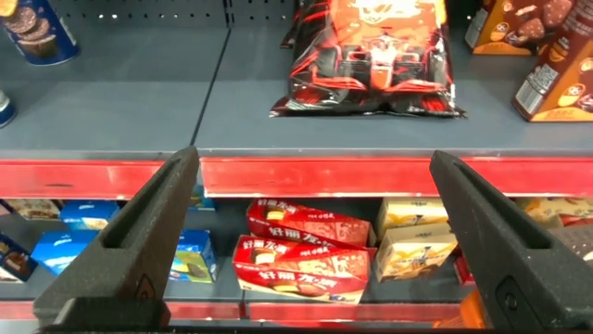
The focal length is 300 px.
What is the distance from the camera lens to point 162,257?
0.279 ft

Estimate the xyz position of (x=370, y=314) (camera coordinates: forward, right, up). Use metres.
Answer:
(0.602, 0.146, -0.294)

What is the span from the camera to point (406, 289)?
1.981 feet

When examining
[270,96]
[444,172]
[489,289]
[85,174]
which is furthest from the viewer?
[270,96]

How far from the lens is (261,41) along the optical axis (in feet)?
1.469

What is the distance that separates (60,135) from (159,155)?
110 millimetres

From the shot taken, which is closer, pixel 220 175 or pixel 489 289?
pixel 489 289

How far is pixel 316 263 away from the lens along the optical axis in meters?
0.520

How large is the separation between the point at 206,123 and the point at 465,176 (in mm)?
272

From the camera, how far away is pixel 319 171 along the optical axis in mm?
308

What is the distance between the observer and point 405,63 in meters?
0.303

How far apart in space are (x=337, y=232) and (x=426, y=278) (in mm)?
223

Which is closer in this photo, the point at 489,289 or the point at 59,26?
the point at 489,289

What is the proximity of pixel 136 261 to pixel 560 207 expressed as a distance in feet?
2.272

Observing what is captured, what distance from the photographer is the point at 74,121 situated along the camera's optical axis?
32.2 centimetres

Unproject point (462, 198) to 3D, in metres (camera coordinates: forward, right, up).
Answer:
(0.097, 0.053, -0.010)

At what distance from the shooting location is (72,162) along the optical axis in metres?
0.291

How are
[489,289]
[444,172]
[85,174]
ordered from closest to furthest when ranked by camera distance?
[489,289], [444,172], [85,174]

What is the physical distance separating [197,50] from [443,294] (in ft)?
2.033

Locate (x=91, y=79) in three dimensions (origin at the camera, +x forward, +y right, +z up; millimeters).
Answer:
(375, -256, 109)

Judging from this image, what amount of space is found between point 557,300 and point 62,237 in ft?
2.255

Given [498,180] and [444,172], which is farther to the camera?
[498,180]

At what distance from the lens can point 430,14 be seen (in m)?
0.301
